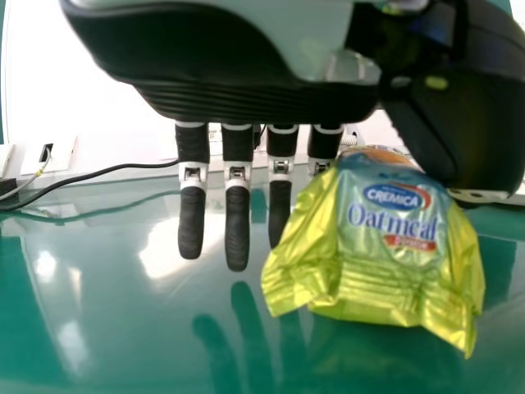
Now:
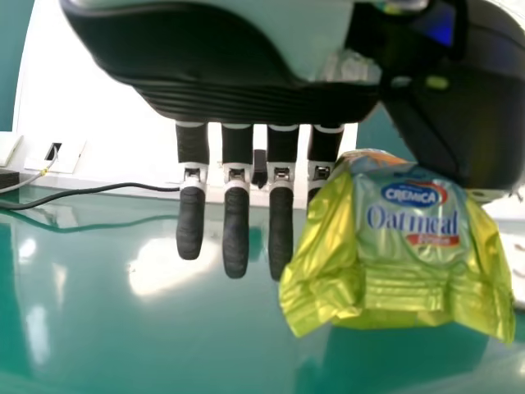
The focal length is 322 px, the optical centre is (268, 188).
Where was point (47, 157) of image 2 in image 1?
[40, 159]
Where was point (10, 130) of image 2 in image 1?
[2, 142]
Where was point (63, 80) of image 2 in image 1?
[43, 81]
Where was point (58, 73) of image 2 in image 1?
[37, 74]
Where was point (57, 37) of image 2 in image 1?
[29, 40]
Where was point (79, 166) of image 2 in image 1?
[74, 161]
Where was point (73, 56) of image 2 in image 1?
[49, 54]
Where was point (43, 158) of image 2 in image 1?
[37, 160]
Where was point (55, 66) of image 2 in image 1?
[33, 68]
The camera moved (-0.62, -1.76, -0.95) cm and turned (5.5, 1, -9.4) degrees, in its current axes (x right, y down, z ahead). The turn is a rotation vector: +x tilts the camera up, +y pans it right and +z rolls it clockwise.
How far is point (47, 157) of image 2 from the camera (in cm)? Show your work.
Match in image 1: (40, 159)
Lens distortion: too large to triangulate
Estimated depth ~ 52.7 cm
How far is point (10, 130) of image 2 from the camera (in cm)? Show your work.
Match in image 1: (2, 142)
Lens distortion: too large to triangulate
Estimated depth ~ 56.4 cm
